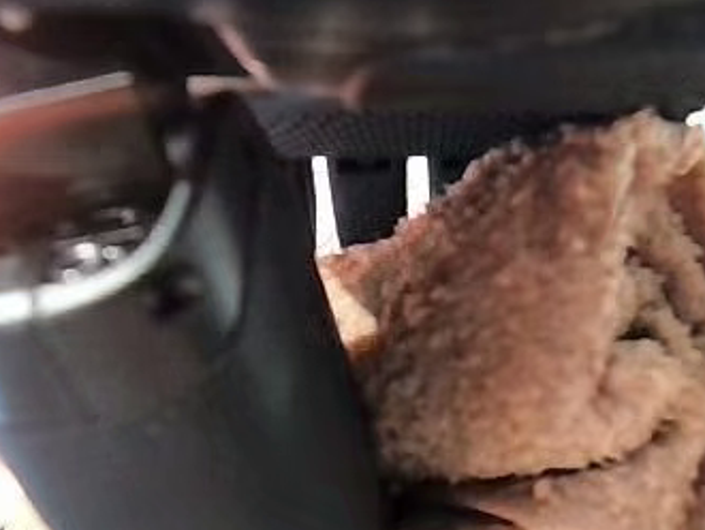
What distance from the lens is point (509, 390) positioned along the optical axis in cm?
7.3

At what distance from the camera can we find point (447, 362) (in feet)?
0.248

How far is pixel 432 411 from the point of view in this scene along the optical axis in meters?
0.076

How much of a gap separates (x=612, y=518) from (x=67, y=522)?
0.202ft

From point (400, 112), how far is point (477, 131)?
1.0 cm

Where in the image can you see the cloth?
[622,379]

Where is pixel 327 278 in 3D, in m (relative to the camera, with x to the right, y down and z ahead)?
(-0.003, 0.002, 0.084)

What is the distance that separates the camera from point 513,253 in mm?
74

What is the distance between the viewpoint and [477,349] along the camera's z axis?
7.4cm

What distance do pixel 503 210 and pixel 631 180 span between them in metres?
0.015

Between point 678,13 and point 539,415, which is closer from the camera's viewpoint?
point 678,13

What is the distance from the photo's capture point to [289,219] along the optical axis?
0.210 ft

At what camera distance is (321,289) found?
0.225 ft

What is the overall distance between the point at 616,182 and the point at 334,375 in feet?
0.124

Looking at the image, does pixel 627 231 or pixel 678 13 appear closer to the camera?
pixel 678 13

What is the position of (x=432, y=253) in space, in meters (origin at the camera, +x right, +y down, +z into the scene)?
(0.010, -0.001, 0.080)

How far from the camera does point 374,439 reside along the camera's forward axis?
0.077m
